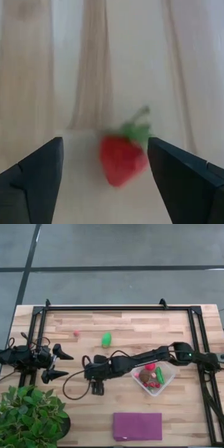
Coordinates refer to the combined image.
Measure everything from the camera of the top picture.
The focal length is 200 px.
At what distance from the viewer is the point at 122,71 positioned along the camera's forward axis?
16.0 centimetres

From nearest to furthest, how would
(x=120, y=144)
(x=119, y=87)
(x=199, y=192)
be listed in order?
(x=199, y=192), (x=120, y=144), (x=119, y=87)

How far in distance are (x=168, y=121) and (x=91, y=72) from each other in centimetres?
6.9

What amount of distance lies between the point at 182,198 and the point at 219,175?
0.017 meters

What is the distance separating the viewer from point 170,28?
0.175m

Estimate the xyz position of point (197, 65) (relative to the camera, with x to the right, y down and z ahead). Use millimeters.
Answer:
(69, -37, 170)

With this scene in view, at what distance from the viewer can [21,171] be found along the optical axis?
0.064m

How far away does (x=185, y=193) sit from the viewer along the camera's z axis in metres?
0.077

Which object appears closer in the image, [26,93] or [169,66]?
[26,93]

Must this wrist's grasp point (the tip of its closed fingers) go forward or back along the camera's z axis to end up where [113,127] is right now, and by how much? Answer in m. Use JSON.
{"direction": "forward", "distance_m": 0.040}

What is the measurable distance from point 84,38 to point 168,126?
0.095 metres

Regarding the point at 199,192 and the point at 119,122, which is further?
the point at 119,122

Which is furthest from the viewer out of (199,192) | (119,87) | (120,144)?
(119,87)

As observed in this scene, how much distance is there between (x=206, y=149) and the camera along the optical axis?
15.6 cm

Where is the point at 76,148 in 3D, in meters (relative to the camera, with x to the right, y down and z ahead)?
(-0.025, 0.026, 0.143)

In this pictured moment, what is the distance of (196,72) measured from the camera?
169 millimetres

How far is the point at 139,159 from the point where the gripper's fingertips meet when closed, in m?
0.033

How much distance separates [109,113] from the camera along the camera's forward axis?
152 millimetres

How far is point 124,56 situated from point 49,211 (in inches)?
4.89

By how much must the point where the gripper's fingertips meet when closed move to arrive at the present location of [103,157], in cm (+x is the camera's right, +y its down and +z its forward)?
(-0.6, 1.2, 2.6)

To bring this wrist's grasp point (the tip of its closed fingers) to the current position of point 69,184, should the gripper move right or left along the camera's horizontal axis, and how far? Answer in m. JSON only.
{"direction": "left", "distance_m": 0.029}

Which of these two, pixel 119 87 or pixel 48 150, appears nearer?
pixel 48 150

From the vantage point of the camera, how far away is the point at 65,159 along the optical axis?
14.0cm

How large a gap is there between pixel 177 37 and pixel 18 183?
16.4 cm

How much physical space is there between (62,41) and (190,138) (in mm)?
124

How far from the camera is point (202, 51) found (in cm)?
17.4

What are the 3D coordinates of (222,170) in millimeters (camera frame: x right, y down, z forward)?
(38, 20, 74)
